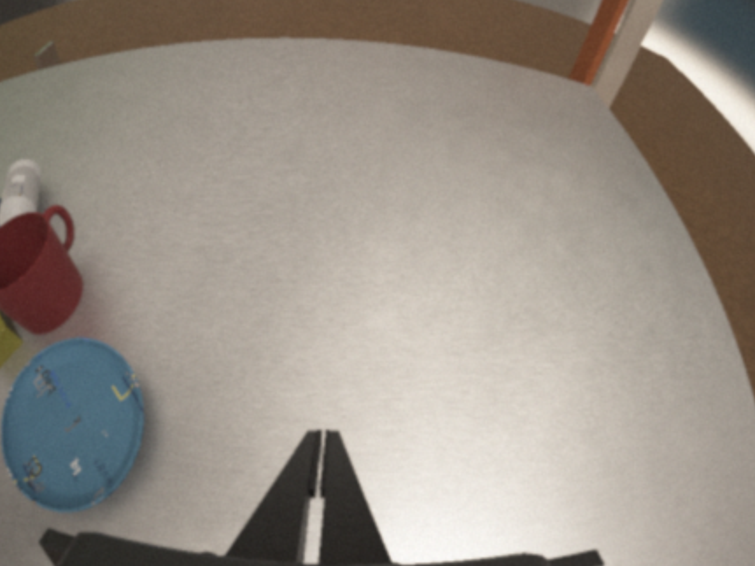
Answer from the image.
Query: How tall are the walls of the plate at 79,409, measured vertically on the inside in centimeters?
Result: 1.5
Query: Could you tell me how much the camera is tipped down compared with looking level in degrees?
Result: 55
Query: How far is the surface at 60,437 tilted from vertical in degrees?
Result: 90
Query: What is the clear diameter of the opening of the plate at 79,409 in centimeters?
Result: 14.3
